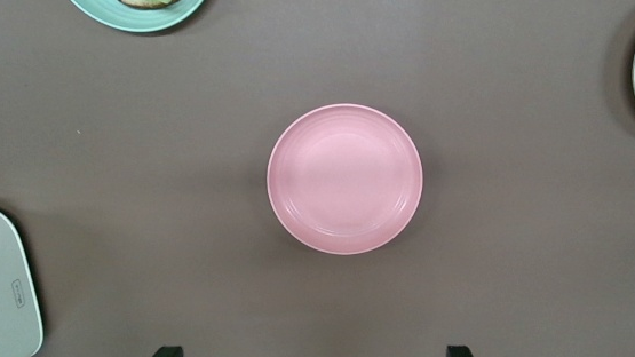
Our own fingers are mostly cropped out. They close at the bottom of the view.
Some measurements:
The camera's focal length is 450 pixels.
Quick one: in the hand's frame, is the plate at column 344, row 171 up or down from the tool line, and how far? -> Up: 1.9 in.
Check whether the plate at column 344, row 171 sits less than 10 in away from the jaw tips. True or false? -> False.
